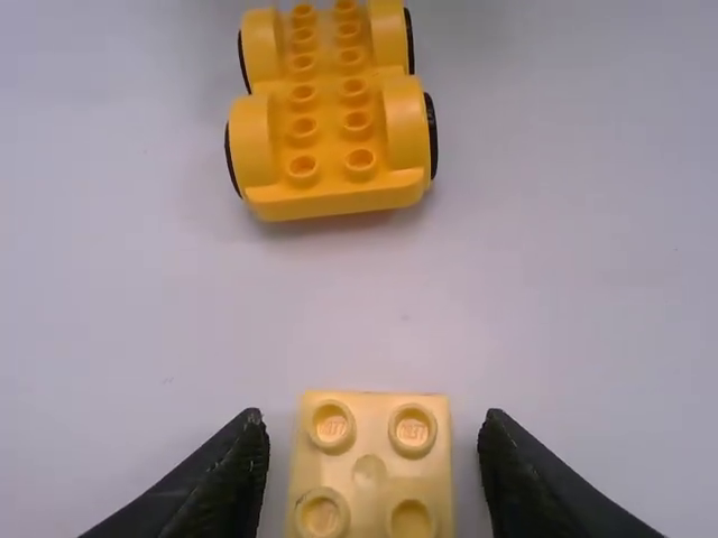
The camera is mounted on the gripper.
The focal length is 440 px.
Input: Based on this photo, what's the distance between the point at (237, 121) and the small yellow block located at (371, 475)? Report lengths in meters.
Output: Around 0.098 meters.
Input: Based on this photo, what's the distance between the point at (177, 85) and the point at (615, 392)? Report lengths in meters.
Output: Around 0.196 meters.
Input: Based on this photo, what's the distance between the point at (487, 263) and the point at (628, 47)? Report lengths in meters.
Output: Around 0.125 meters.
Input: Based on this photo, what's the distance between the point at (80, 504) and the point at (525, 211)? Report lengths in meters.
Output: Around 0.146 meters.
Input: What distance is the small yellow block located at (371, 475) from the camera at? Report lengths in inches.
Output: 3.4 inches, roughly.
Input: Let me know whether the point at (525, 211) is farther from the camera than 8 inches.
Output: no
